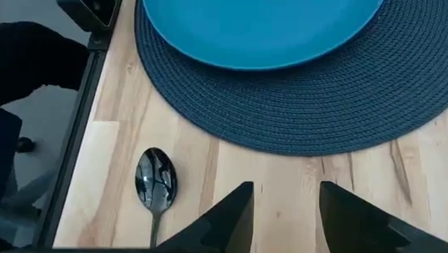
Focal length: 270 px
Q1. The dark utensil seen at <156, 179> won't move. To reach it, does the plate seen at <239, 30> go up or down in the image? Answer in JSON.
A1. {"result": "down"}

Q2. Does moving the gripper forward 30 centimeters result in the fingertips stopping short of the plate seen at <239, 30>? Answer in JSON.
A2. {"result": false}

Q3. Given the dark utensil seen at <156, 179>, is the plate seen at <239, 30> left or right of it in the image? Answer in JSON.
A3. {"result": "right"}

